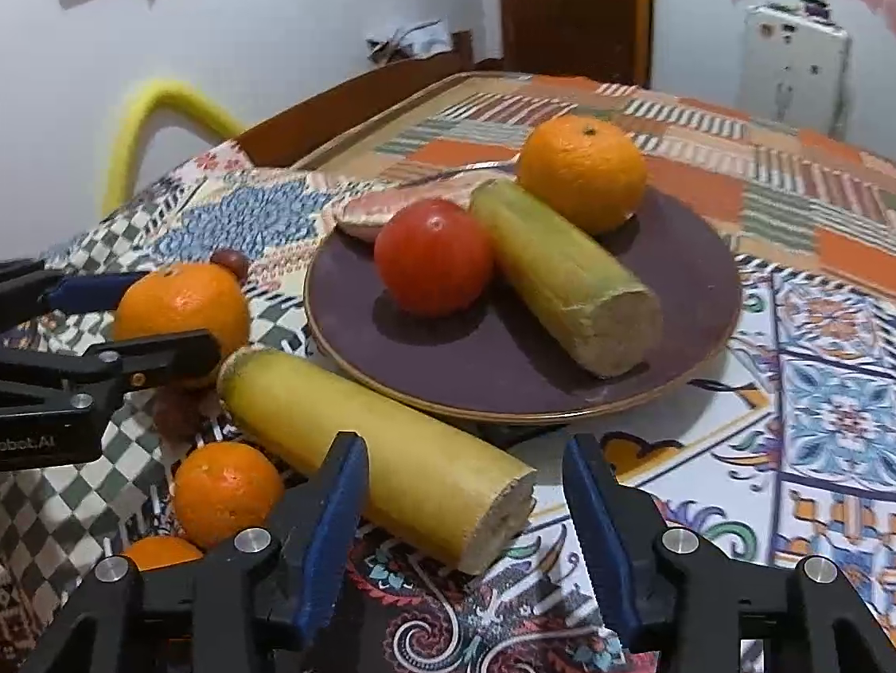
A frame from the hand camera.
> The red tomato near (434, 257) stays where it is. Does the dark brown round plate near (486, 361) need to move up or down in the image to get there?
up
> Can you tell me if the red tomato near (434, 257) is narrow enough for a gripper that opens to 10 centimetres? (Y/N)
Y
